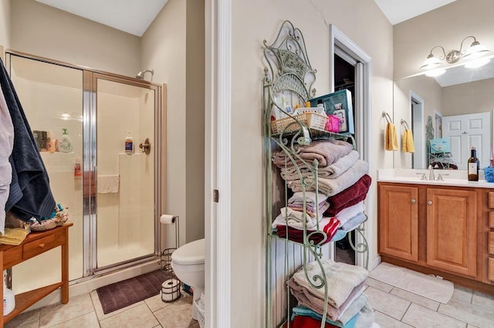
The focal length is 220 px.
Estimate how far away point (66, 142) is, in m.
2.182
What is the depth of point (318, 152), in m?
1.073
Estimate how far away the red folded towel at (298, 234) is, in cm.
102.4
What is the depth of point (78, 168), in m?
2.268
